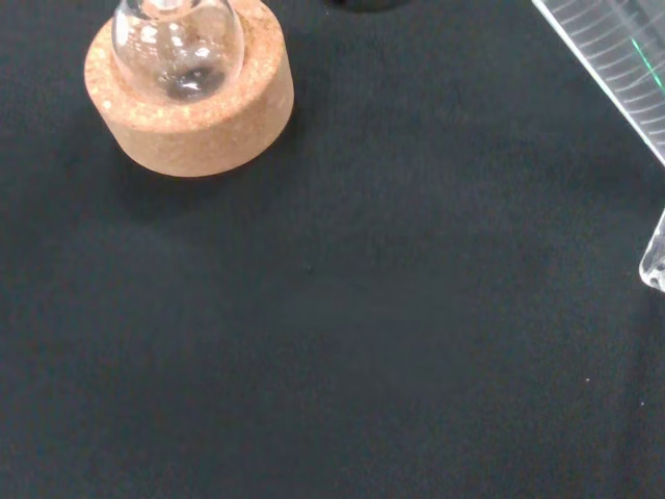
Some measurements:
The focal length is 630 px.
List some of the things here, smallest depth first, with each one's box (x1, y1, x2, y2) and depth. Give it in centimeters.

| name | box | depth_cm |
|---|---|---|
| round glass flask | [112, 0, 244, 104] | 23.0 |
| round cork stand | [85, 0, 294, 177] | 23.9 |

